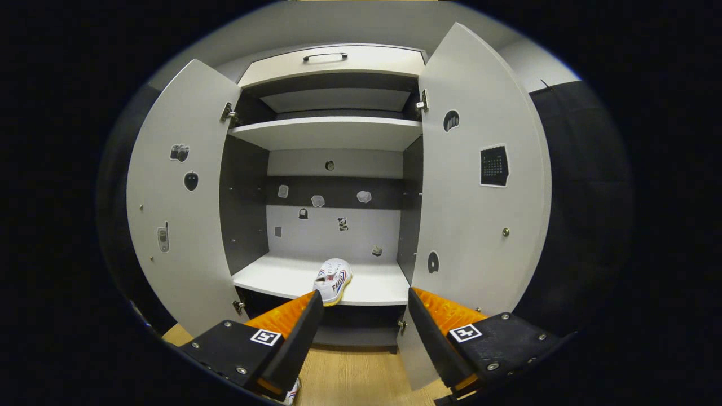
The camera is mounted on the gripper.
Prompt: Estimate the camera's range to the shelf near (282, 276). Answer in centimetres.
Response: The depth of the shelf near (282, 276) is 43.9 cm.

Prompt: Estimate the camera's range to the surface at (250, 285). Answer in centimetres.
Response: The depth of the surface at (250, 285) is 35.4 cm.

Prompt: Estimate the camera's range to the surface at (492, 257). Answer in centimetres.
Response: The depth of the surface at (492, 257) is 12.5 cm.

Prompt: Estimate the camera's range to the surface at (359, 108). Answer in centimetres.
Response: The depth of the surface at (359, 108) is 55.7 cm.

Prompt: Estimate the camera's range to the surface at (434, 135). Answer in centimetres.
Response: The depth of the surface at (434, 135) is 26.3 cm.

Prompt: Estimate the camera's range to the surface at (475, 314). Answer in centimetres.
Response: The depth of the surface at (475, 314) is 8.1 cm.

